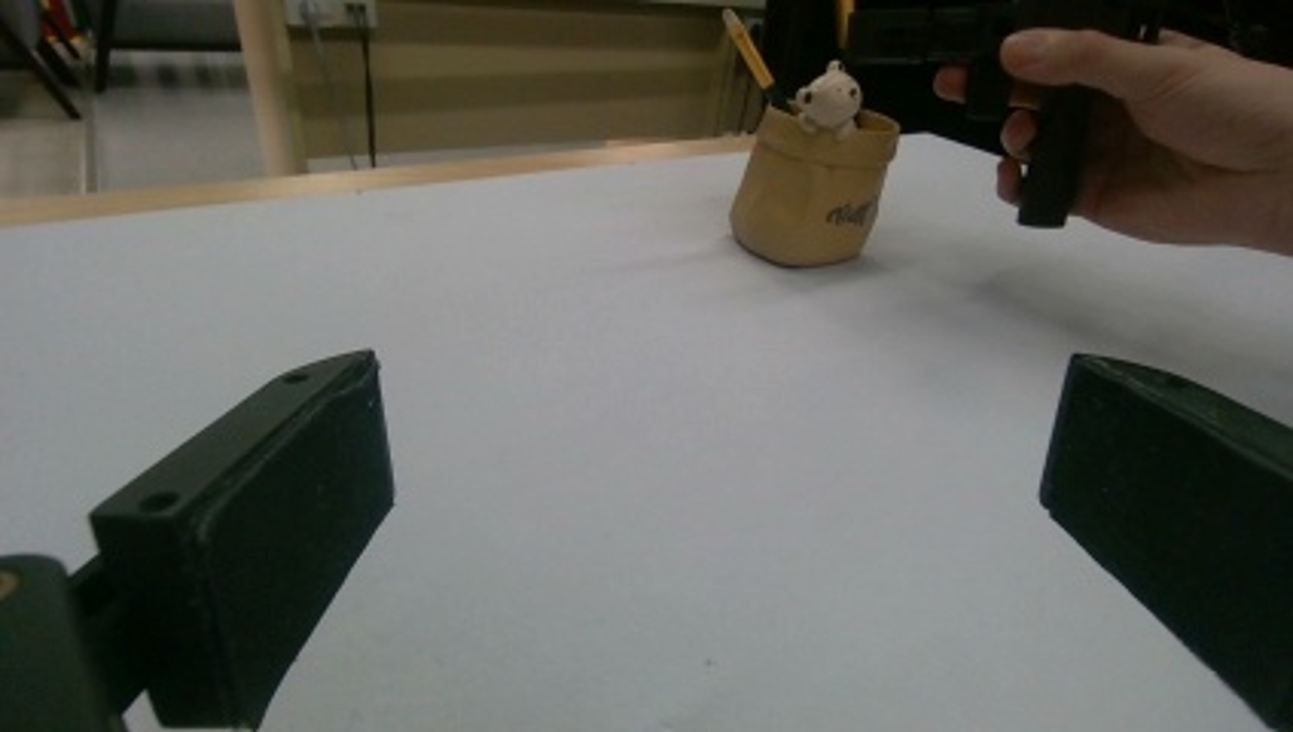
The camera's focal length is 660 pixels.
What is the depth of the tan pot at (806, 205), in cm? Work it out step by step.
True size ~ 7.1 cm
Edges: (788, 263), (828, 132)
Size in the image = sqrt((828 - 788)**2 + (263 - 132)**2) = 137 px
Distance from the camera = focal length * true size / size in the image = 660 * 7.1 / 137 = 34.2 cm
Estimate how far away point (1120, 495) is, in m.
0.085
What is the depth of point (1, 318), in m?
0.247
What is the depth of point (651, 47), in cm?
182.0
